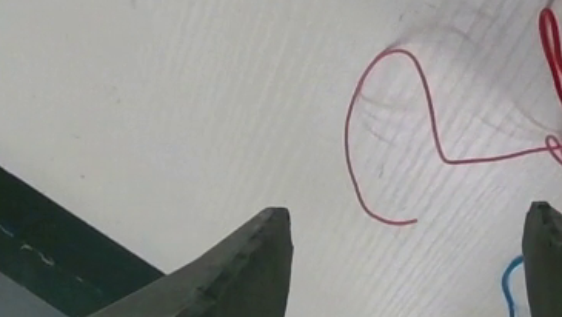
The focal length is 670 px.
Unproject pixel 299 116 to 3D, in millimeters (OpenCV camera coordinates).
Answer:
(8, -17, 264)

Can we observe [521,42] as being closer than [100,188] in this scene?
Yes

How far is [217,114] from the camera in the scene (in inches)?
11.38

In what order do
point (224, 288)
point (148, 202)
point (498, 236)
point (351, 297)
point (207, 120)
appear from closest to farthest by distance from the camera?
point (224, 288) < point (498, 236) < point (207, 120) < point (351, 297) < point (148, 202)

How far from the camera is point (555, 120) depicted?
0.203m

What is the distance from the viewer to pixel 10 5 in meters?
0.317

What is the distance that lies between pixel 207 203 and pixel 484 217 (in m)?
0.143

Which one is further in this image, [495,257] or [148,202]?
[148,202]

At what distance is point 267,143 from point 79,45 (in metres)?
0.095

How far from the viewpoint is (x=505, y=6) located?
0.189 metres

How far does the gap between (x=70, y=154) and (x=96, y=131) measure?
0.034 m

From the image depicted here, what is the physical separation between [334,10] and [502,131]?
0.070 m

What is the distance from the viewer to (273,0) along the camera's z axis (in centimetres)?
23.5

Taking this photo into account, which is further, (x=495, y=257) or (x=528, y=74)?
(x=495, y=257)

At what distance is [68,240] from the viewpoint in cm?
43.7

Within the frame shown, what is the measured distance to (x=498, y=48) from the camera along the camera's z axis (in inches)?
7.81

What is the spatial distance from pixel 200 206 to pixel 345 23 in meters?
0.148

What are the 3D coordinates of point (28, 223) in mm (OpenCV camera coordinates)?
(-154, 40, 450)

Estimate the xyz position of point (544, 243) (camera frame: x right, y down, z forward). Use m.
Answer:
(0.048, 0.016, 0.116)

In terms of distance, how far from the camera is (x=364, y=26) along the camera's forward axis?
221 mm

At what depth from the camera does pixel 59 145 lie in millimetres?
371

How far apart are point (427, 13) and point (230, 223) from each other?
0.549 ft

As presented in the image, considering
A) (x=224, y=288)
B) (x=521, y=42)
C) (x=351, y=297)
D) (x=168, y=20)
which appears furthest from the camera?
(x=351, y=297)
